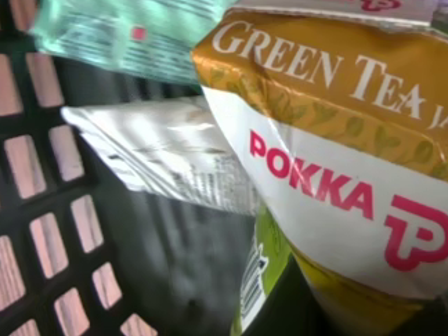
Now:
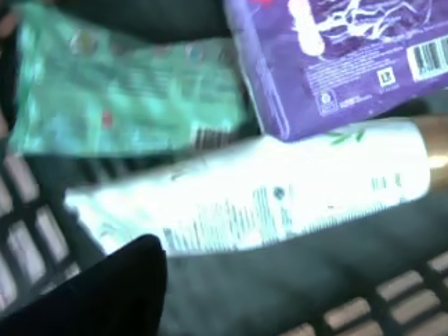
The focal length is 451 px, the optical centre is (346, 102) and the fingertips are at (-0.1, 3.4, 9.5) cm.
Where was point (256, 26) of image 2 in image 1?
out of view
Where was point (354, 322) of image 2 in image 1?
out of view
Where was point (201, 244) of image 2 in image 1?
[217, 197]
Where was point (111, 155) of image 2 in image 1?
[138, 74]
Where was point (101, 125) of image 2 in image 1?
[130, 35]
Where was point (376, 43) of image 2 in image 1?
out of view
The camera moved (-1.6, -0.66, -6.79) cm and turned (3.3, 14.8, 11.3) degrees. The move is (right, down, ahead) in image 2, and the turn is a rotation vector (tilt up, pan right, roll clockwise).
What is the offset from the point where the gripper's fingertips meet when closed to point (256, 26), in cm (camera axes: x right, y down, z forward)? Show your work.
Same point in image 1: out of view, so can't triangulate
Depth by eye ≈ 21.7 cm
Right of the camera = (x - centre x) * depth / focal length = (256 - 346) * 21.7 / 451 = -4.3 cm
Down from the camera = (y - centre y) * depth / focal length = (26 - 102) * 21.7 / 451 = -3.7 cm
Offset = (right, down, depth) - fingertips = (-4.3, -3.7, 21.7) - (-0.1, 3.4, 9.5) = (-4.2, -7.1, 12.2) cm
Between the fingers? no
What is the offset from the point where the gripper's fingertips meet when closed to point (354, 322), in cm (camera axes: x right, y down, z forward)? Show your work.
Same point in image 1: out of view, so can't triangulate
Depth by eye ≈ 26.1 cm
Right of the camera = (x - centre x) * depth / focal length = (354 - 346) * 26.1 / 451 = 0.5 cm
Down from the camera = (y - centre y) * depth / focal length = (322 - 102) * 26.1 / 451 = 12.7 cm
Offset = (right, down, depth) - fingertips = (0.5, 12.7, 26.1) - (-0.1, 3.4, 9.5) = (0.6, 9.3, 16.6) cm
Between the fingers? no
